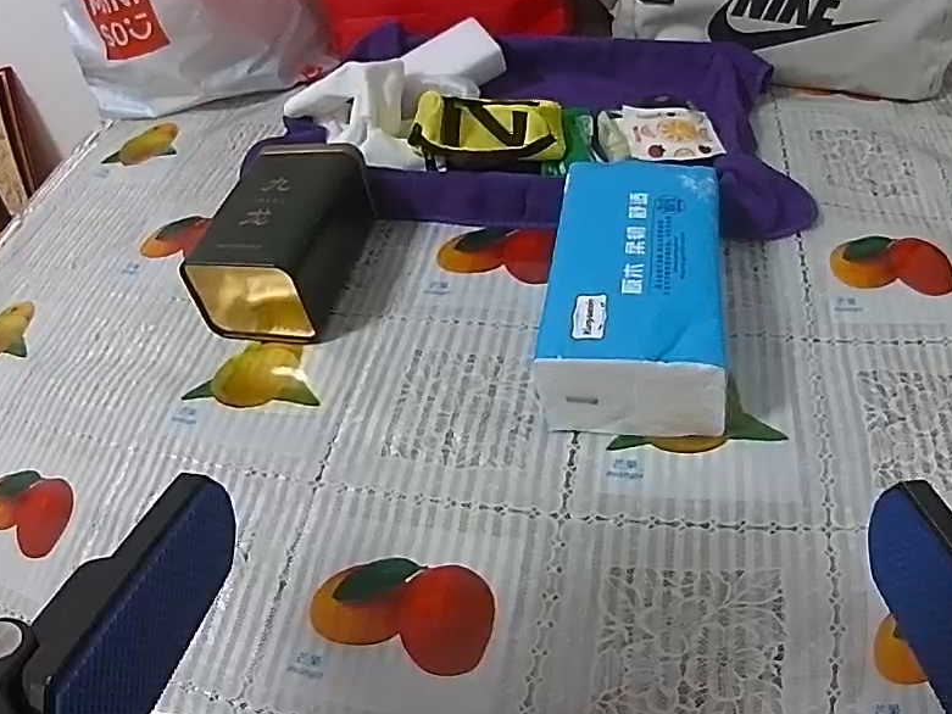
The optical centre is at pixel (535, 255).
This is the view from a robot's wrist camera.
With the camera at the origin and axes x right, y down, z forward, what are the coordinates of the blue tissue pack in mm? (37, 25, 340)
